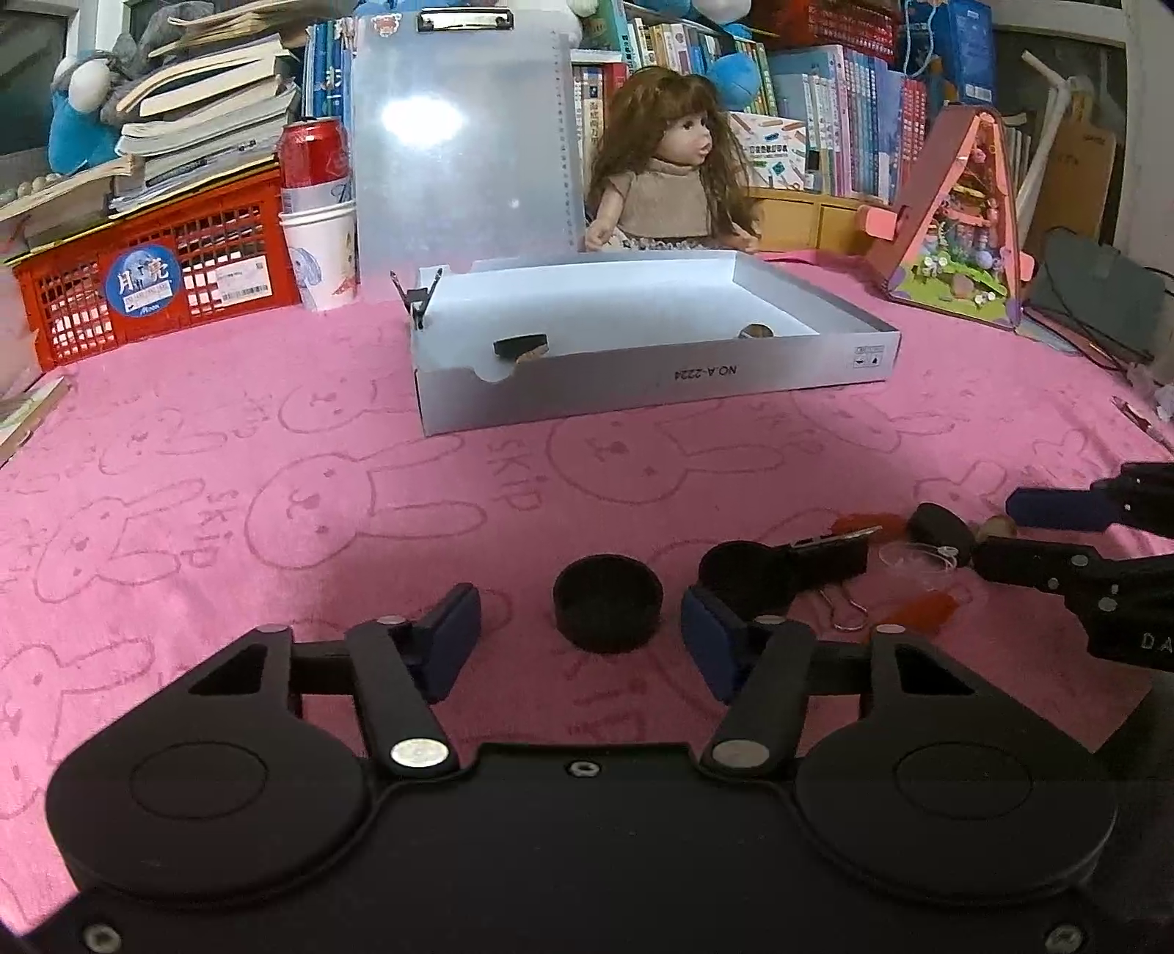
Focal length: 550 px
Of the two, the binder clip @ (830, 555) and the red crate @ (162, 279), the one nearest the camera is the binder clip.
Between the triangular toy house @ (962, 228) and the open white box @ (624, 382), the object deeper in the scene is the triangular toy house.
Straight-line distance, the binder clip @ (830, 555) to the red crate @ (162, 279): 0.63 m.
A gripper closing on the black round cap @ (607, 602) needs an opening of about 0.03 m.
